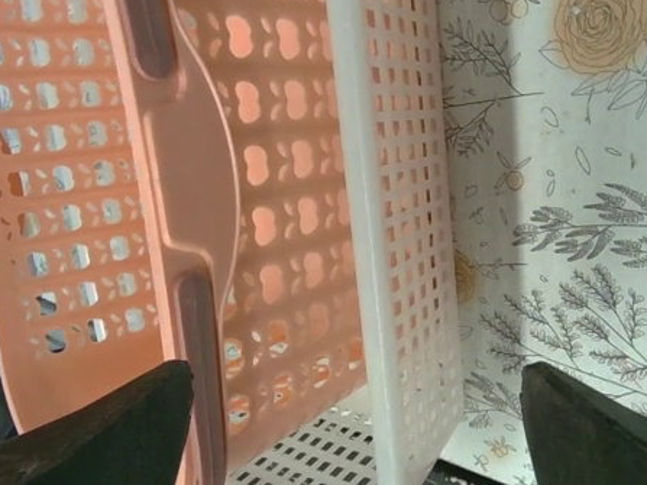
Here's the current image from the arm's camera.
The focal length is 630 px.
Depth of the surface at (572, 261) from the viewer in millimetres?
282
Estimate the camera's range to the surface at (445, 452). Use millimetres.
361
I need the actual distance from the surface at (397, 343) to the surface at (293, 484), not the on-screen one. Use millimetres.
150
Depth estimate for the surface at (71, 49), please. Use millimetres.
350
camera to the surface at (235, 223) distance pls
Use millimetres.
210
